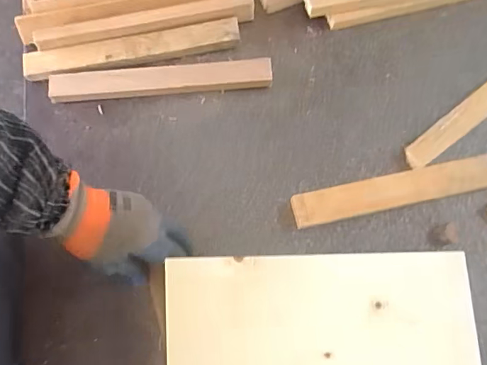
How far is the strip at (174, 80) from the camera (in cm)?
57.0
